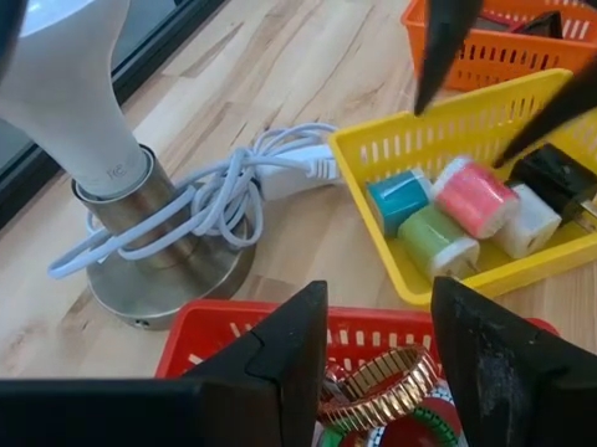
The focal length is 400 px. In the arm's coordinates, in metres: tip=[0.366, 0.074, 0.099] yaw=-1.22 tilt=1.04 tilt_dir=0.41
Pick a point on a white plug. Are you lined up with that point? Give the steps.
White plug: pixel (285, 181)
Going straight down, the gripper lands at: (392, 408)
Error right in the picture ≈ -0.058 m
Error up in the picture ≈ 0.124 m
Picture right, in the arm's axes = (cos(yaw), sin(yaw)) = (cos(-1.22), sin(-1.22)) = (0.344, -0.939)
Picture up, in the arm's axes = (-sin(yaw), cos(yaw)) = (0.939, 0.344)
Move = error right × picture right + error up × picture up = -0.058 × (0.344, -0.939) + 0.124 × (0.939, 0.344) = (0.096, 0.097) m
Target = tip + move = (0.366, 0.074) + (0.096, 0.097) = (0.462, 0.171) m
Length of the move = √(0.096² + 0.097²) = 0.136 m
Lined up (within 0.02 m)? 0.136 ≥ 0.02, so no
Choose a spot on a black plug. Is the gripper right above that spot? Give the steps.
Black plug: pixel (561, 180)
Going straight down, the gripper lands at: (392, 408)
Error right in the picture ≈ 0.101 m
Error up in the picture ≈ 0.107 m
Picture right, in the arm's axes = (cos(yaw), sin(yaw)) = (cos(-1.22), sin(-1.22)) = (0.344, -0.939)
Picture up, in the arm's axes = (-sin(yaw), cos(yaw)) = (0.939, 0.344)
Move = error right × picture right + error up × picture up = 0.101 × (0.344, -0.939) + 0.107 × (0.939, 0.344) = (0.135, -0.058) m
Target = tip + move = (0.366, 0.074) + (0.135, -0.058) = (0.501, 0.016) m
Length of the move = √(0.135² + (-0.058)²) = 0.147 m
Lined up (within 0.02 m)? 0.147 ≥ 0.02, so no
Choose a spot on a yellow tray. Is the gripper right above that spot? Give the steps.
Yellow tray: pixel (470, 124)
Going straight down, the gripper lands at: (392, 408)
Error right in the picture ≈ 0.057 m
Error up in the picture ≈ 0.148 m
Picture right, in the arm's axes = (cos(yaw), sin(yaw)) = (cos(-1.22), sin(-1.22)) = (0.344, -0.939)
Picture up, in the arm's axes = (-sin(yaw), cos(yaw)) = (0.939, 0.344)
Move = error right × picture right + error up × picture up = 0.057 × (0.344, -0.939) + 0.148 × (0.939, 0.344) = (0.159, -0.003) m
Target = tip + move = (0.366, 0.074) + (0.159, -0.003) = (0.525, 0.071) m
Length of the move = √(0.159² + (-0.003)²) = 0.159 m
Lined up (within 0.02 m)? 0.159 ≥ 0.02, so no
